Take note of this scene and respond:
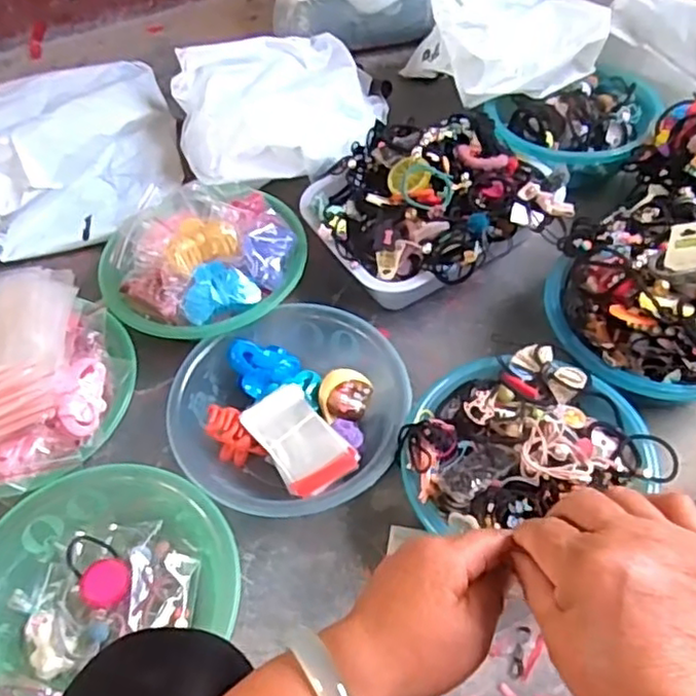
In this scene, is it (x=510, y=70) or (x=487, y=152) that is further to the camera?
(x=510, y=70)

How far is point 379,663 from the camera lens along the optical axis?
29.8 cm

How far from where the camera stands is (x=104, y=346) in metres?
0.74

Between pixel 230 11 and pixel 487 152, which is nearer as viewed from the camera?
pixel 487 152

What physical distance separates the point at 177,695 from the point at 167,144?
0.82m

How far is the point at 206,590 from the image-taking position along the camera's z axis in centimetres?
61.9

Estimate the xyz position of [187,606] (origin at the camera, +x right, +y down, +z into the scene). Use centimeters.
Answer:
(-14.8, 23.8, 61.7)

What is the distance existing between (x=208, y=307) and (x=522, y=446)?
36.8 centimetres

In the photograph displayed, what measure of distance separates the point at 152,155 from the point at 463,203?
0.47m

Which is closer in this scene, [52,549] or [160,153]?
[52,549]

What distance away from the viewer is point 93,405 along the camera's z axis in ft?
2.16

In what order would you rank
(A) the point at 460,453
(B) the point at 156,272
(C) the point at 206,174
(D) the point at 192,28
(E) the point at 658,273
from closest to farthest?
(A) the point at 460,453 → (E) the point at 658,273 → (B) the point at 156,272 → (C) the point at 206,174 → (D) the point at 192,28

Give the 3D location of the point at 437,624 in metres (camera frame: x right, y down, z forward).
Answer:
(0.040, 0.125, 0.301)

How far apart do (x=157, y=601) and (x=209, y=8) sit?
1117 millimetres

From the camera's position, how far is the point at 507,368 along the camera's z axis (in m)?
0.67

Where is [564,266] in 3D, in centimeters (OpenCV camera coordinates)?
(24.0, -9.0, 74.9)

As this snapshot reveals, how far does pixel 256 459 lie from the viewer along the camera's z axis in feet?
2.34

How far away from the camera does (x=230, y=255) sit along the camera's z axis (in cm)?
75.4

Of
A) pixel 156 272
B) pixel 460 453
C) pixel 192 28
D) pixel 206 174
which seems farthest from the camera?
pixel 192 28

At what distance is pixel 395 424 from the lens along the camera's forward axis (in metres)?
0.67

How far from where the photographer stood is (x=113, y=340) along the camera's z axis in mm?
738

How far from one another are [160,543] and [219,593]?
0.09m

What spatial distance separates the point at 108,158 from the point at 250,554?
601 mm
